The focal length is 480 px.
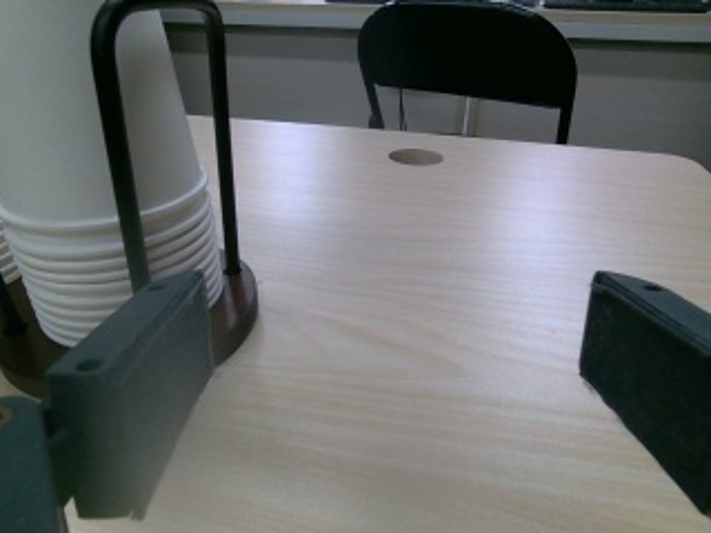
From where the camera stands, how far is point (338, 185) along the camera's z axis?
0.373 m

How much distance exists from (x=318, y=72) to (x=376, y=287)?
1.444 metres

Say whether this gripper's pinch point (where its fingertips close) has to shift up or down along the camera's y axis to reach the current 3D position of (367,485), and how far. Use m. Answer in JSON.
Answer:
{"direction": "down", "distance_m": 0.062}

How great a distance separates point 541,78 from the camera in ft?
2.825

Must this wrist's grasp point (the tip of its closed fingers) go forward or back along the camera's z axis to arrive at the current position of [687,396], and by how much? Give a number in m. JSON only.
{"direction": "back", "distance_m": 0.041}

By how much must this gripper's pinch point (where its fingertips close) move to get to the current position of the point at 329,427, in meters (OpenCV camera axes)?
(-0.018, 0.050, 0.057)

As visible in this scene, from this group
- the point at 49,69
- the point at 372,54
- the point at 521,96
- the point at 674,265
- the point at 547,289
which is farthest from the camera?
the point at 372,54

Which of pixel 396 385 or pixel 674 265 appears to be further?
pixel 674 265

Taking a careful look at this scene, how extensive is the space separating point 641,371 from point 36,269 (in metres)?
0.182

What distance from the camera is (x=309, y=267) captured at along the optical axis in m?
0.264

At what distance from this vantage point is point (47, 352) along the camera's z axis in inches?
7.20

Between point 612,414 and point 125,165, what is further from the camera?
point 612,414

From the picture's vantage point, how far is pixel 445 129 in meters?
1.544

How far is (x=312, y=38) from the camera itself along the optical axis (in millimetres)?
1497

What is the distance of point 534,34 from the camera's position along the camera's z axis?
0.809m

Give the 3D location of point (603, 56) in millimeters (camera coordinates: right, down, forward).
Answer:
(691, -586, 1339)

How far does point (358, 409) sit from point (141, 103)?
0.423ft

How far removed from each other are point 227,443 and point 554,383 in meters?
0.126

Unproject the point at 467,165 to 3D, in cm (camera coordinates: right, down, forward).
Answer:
(9.8, -8.8, 42.0)

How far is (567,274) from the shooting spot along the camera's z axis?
262mm

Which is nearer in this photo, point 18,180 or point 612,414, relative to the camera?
point 18,180

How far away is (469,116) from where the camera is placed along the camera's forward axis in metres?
1.503

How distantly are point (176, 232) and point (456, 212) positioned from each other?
0.207m

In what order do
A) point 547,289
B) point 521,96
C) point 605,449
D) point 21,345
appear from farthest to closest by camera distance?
point 521,96 → point 547,289 → point 21,345 → point 605,449

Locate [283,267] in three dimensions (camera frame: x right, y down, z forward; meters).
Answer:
(-0.039, 0.001, 0.263)

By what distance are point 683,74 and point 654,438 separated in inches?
62.83

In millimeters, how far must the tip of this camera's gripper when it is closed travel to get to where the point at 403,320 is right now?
114
